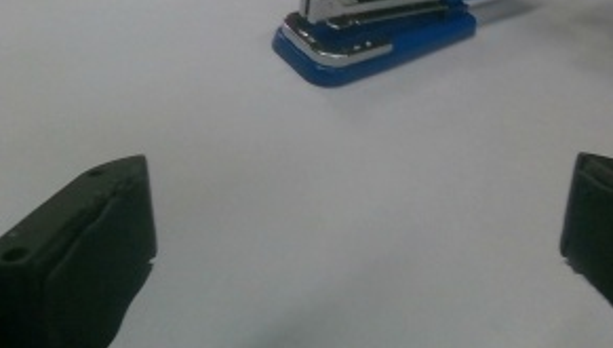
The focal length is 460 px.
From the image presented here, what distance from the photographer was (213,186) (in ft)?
0.62

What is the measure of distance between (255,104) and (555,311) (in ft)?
0.51

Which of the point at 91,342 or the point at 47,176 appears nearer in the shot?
the point at 91,342

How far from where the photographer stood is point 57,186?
0.591 feet

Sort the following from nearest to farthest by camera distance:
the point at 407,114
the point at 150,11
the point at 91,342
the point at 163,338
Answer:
the point at 91,342
the point at 163,338
the point at 407,114
the point at 150,11

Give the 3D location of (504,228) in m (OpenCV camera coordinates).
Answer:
(0.081, 0.022, 0.189)

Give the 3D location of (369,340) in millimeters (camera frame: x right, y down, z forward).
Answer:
(21, 54, 151)

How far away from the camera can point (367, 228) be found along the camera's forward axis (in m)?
0.18

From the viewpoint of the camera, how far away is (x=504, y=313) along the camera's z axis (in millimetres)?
163

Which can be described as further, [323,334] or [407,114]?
[407,114]

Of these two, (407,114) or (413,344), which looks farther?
(407,114)

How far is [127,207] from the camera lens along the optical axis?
82mm

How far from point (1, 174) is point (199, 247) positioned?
3.44 inches

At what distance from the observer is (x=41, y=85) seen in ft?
0.72

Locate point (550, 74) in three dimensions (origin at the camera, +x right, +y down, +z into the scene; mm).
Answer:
(150, -61, 275)

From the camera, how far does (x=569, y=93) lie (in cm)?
26.2

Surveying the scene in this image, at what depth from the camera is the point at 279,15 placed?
0.29 m

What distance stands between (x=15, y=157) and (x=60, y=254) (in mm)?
151

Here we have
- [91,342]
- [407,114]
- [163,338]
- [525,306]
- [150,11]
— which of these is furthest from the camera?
[150,11]

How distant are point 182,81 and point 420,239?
141 millimetres

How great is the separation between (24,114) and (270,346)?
153 mm

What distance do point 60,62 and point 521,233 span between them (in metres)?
0.24

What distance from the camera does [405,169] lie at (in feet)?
0.68
